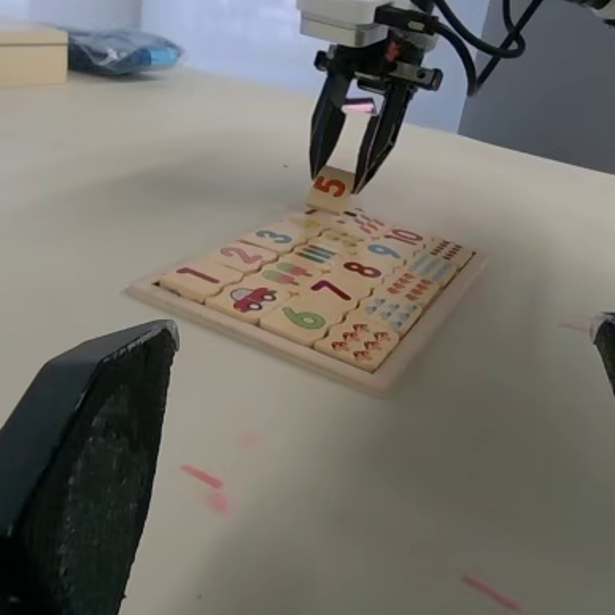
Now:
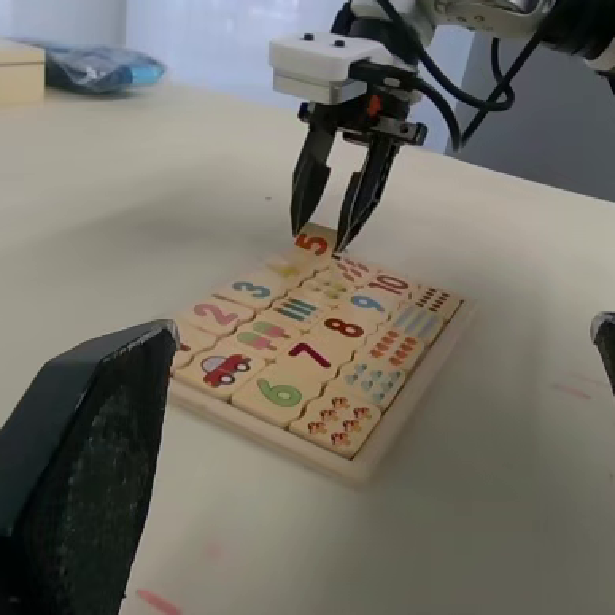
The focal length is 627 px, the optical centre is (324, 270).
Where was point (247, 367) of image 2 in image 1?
[272, 298]
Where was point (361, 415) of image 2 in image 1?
[381, 338]
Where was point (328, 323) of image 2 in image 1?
[347, 265]
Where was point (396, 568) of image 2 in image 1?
[417, 457]
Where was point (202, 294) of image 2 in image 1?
[227, 240]
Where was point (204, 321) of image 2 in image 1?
[230, 261]
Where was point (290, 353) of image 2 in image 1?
[312, 288]
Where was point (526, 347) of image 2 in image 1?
[537, 292]
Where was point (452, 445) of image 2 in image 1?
[466, 367]
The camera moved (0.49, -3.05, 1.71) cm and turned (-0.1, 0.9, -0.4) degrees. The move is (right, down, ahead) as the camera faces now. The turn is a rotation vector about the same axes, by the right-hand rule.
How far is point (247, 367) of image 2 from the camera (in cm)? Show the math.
Same point in image 1: (272, 298)
Lens distortion: small
Without the rotation = (272, 298) rotated by (0.1, -0.9, 0.4) degrees = (262, 297)
Shift in y = 297 − 367 = -70 px
Pixels from centre = 297 − 270 = 27 px
Depth = (focal length × move down − pixels from centre × move ahead) ÷ shift = (627 × (-3.05) − 27 × 1.71) ÷ (-70) = (-1912.35 − 46.17) ÷ (-70) = -1958.52 ÷ (-70) = 28.0 cm
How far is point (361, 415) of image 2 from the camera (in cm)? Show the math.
Same point in image 1: (381, 338)
Lens distortion: small
Without the rotation = (381, 338) rotated by (0.1, -0.9, 0.4) degrees = (371, 337)
Shift in y = 337 − 415 = -78 px
Pixels from centre = 337 − 270 = 67 px
Depth = (focal length × move down − pixels from centre × move ahead) ÷ shift = (627 × (-3.05) − 67 × 1.71) ÷ (-78) = (-1912.35 − 114.57) ÷ (-78) = -2026.92 ÷ (-78) = 26.0 cm
